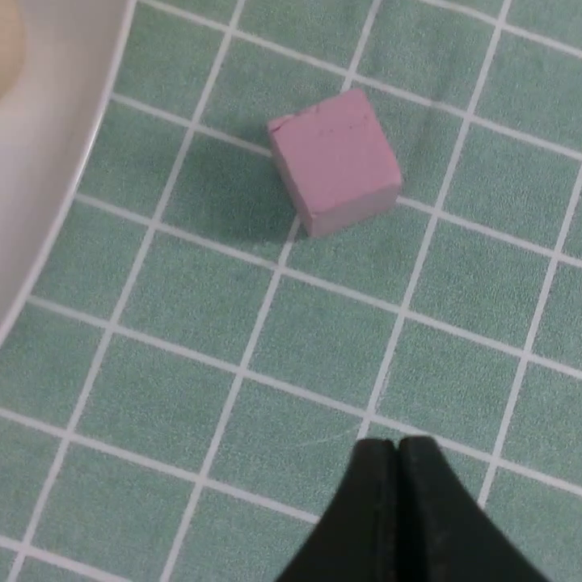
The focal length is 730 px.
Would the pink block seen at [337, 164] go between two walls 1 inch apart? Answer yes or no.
No
